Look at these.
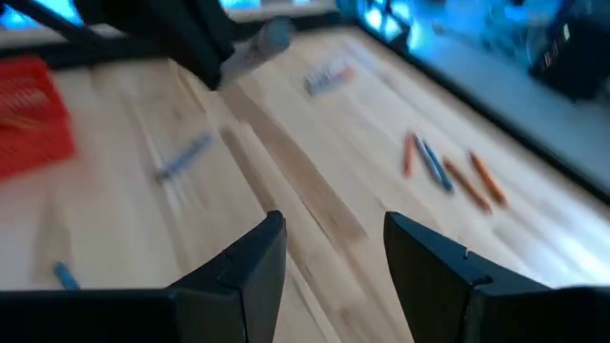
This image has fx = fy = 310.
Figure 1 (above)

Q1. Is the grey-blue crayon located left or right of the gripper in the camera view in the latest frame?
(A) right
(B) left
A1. (B)

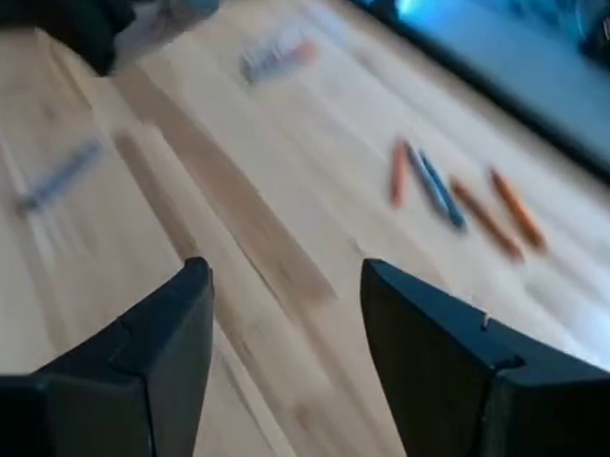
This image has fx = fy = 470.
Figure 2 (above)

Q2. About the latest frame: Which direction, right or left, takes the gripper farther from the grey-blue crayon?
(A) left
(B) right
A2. (B)

